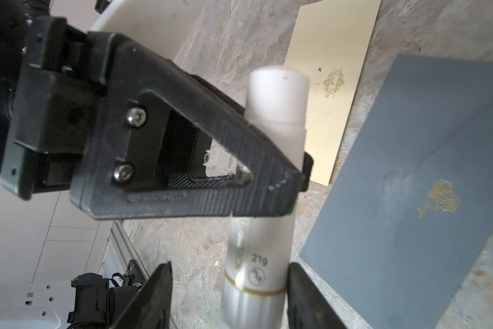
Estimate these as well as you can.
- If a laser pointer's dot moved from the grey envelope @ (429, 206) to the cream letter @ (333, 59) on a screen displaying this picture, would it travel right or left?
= left
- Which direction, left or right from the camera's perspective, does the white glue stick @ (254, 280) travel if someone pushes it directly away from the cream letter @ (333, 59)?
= left
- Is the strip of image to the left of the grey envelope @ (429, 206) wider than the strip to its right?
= yes
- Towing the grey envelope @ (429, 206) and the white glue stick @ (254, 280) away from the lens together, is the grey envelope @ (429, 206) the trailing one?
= no
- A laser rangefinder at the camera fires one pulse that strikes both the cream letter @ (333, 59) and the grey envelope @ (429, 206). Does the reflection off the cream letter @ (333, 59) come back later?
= yes
